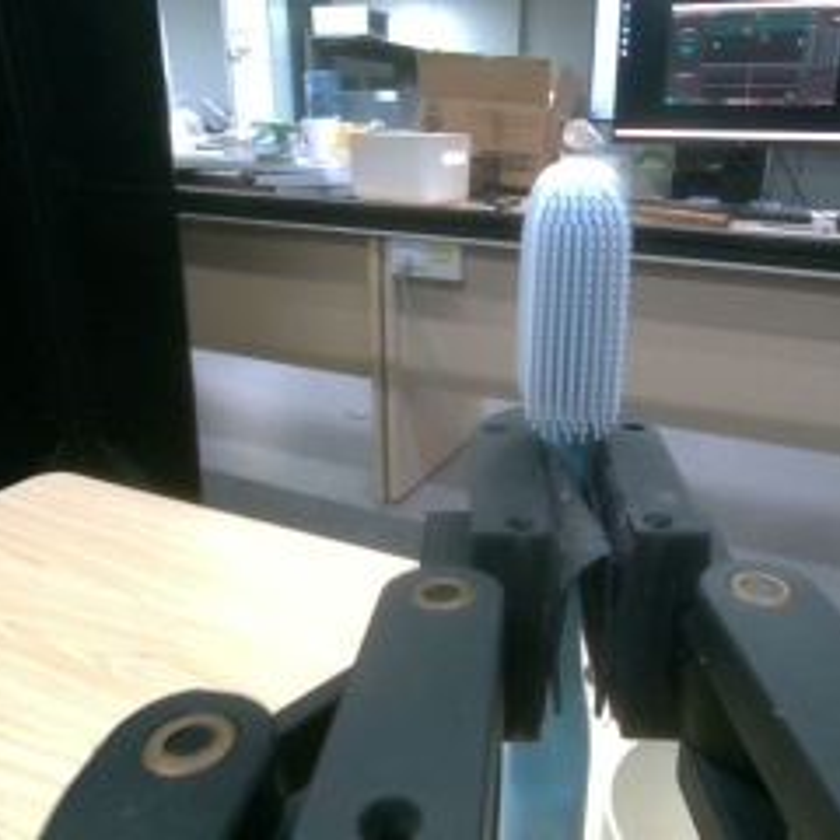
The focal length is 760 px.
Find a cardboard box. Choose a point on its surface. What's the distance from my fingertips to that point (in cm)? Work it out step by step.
Where the fingertips would meet: pixel (549, 464), depth ≈ 11.2 cm
Cardboard box: pixel (498, 96), depth ≈ 182.2 cm
Forward = object depth - fingertip depth = 182.2 - 11.2 = 171.0 cm
Right of the fingertips ≈ 1.5 cm
Down from the fingertips ≈ -78.3 cm
Distance = sqrt(forward^2 + right^2 + down^2) = sqrt(171.0^2 + 1.5^2 + (-78.3)^2) = 188.1 cm
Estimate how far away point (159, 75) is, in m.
1.15
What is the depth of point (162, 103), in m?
1.16
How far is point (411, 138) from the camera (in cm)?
155.9
